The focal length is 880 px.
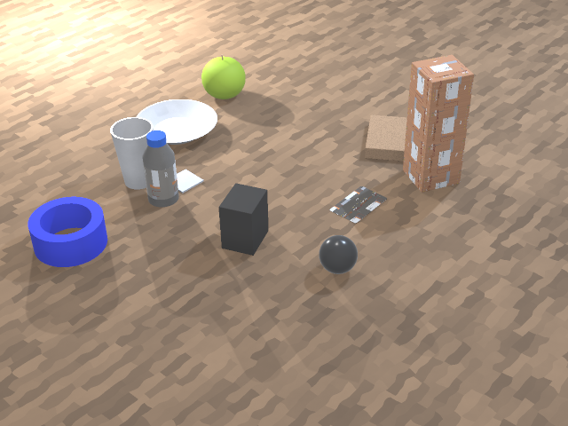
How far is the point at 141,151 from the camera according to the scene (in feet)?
4.628

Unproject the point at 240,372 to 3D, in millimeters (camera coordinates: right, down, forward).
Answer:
(-57, 206, 1141)

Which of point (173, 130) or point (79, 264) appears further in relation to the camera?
point (173, 130)

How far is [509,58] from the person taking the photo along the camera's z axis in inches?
71.16

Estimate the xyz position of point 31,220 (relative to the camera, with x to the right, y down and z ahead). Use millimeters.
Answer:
(-377, 11, 1321)

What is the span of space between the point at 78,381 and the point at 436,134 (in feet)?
2.147

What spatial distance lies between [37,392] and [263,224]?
1.348 feet

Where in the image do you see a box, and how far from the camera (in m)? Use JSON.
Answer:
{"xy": [386, 138], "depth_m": 1.533}

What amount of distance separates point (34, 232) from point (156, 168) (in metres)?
0.208

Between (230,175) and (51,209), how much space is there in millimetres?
304

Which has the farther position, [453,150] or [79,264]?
[453,150]

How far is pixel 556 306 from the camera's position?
1.226m

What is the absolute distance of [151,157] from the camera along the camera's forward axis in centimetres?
137.0

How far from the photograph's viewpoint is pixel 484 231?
4.466 feet

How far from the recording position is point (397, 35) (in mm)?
1896

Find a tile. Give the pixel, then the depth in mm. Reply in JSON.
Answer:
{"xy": [187, 180], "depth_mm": 1474}

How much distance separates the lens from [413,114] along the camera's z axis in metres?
1.404

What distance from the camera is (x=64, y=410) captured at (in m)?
1.097

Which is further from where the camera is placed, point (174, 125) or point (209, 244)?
point (174, 125)

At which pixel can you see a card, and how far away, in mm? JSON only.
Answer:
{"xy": [358, 204], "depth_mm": 1418}
